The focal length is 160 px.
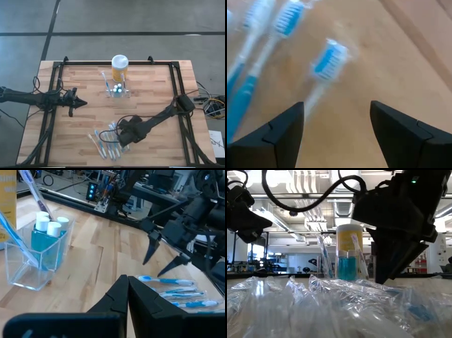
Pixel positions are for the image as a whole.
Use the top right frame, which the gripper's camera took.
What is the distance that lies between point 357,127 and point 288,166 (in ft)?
0.226

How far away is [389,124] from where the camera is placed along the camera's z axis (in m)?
0.085

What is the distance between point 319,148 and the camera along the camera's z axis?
0.400 feet

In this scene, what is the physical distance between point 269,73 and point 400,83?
104 millimetres

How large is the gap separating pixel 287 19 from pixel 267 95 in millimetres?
59

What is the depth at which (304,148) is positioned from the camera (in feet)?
0.393

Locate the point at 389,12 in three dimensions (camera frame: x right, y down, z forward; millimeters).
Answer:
(41, -60, 138)

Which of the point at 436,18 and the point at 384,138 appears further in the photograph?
the point at 436,18

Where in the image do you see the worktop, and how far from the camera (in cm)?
(406, 68), 13.9 cm

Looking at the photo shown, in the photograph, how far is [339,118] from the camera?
12.6 centimetres

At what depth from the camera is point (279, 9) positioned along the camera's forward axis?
118 mm

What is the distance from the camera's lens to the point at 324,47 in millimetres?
125

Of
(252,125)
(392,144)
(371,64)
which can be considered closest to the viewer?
(392,144)

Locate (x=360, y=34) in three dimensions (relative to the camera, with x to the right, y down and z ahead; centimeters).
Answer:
(1.7, -4.0, 13.2)

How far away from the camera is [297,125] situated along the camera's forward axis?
3.33 inches

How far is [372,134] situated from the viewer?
0.131 meters

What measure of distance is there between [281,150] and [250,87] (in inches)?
2.74

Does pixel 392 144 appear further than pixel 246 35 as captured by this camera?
No
